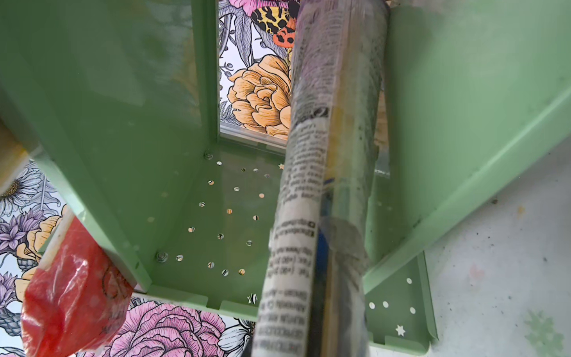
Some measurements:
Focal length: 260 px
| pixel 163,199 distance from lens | 0.23 m |
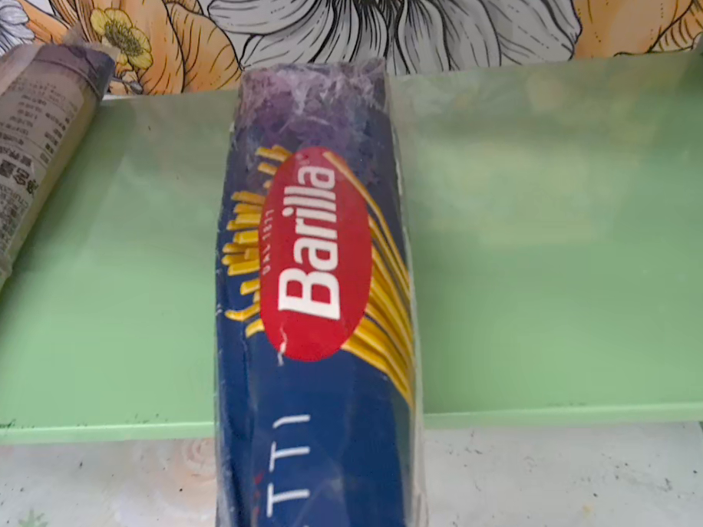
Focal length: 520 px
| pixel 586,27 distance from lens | 0.43 m |
